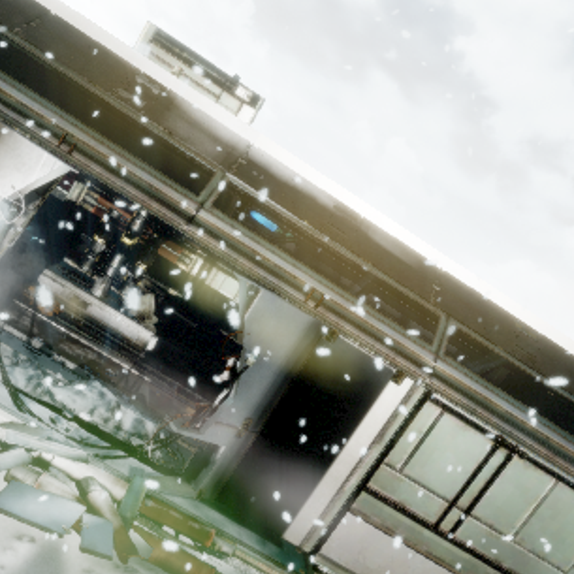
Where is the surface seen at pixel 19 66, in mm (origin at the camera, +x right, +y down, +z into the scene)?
(-5735, -4585, 13317)

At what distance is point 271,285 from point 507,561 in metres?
4.74

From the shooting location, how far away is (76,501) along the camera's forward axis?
577cm

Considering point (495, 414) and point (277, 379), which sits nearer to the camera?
point (277, 379)

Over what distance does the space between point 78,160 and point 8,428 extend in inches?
126

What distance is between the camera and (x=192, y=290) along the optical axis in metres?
15.6

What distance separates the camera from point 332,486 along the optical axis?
7580mm

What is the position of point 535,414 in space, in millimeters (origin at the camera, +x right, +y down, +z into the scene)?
(3333, 1775, 8188)

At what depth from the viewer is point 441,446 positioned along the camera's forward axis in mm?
7453

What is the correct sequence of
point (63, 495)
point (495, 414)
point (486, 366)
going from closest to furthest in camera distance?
1. point (63, 495)
2. point (495, 414)
3. point (486, 366)

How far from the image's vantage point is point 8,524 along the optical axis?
5330mm

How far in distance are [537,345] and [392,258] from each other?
2.85 meters

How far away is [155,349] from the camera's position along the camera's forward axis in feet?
44.4

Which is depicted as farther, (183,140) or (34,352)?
(34,352)

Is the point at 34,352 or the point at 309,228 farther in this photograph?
the point at 34,352

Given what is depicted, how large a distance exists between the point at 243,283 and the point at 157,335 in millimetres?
7941

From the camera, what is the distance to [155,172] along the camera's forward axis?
7.67 meters

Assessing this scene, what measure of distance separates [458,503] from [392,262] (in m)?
3.80

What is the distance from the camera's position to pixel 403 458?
7.44m

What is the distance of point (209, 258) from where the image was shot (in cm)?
1551

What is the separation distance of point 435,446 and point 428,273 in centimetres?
332

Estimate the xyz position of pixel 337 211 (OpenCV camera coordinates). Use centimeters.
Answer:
(77, -111, 989)

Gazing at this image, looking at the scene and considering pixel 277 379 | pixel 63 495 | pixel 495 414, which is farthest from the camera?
pixel 495 414
